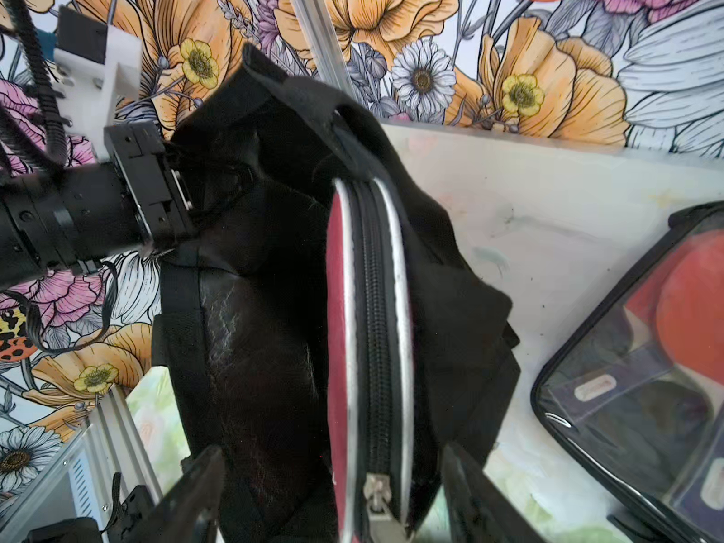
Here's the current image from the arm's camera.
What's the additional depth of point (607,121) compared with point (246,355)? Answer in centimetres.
19.4 centimeters
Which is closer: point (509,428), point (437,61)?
Point (509,428)
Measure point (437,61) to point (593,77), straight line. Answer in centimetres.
21.7 centimeters
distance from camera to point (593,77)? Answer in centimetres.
43.0 centimeters
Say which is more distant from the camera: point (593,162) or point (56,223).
Point (593,162)
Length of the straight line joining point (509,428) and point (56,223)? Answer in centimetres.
39.1 centimeters
